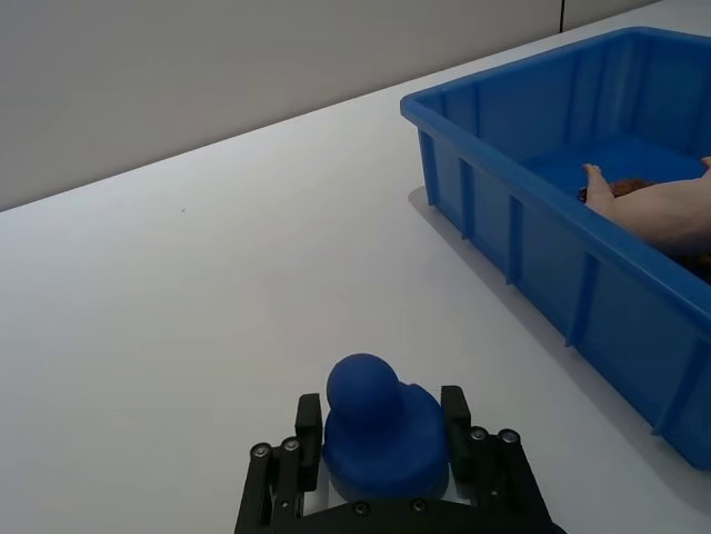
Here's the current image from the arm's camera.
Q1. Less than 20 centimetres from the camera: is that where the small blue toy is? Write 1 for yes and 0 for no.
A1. 1

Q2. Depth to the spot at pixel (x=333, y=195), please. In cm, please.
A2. It's roughly 32.4 centimetres from the lens.

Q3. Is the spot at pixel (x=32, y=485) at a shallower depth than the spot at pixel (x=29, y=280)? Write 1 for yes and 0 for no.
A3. 1

